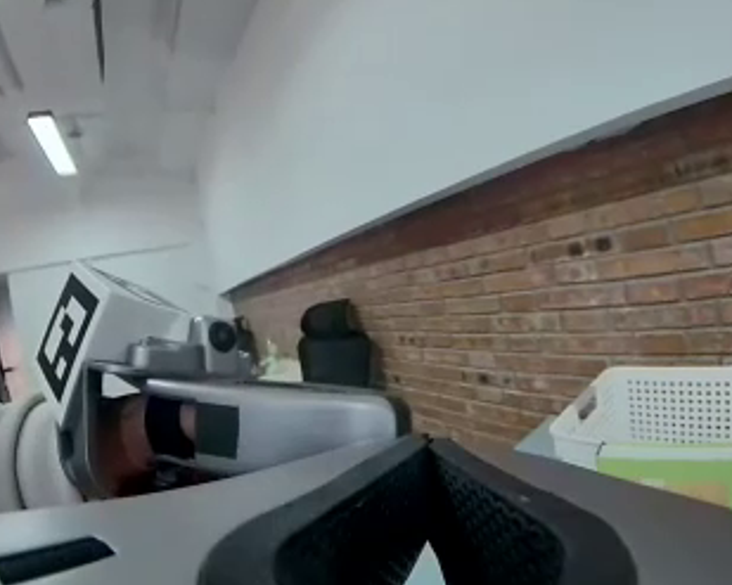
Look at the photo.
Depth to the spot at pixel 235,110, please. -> 2.387 meters
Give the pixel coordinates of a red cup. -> No red cup in view, so I can't say.
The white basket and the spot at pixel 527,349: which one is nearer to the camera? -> the white basket
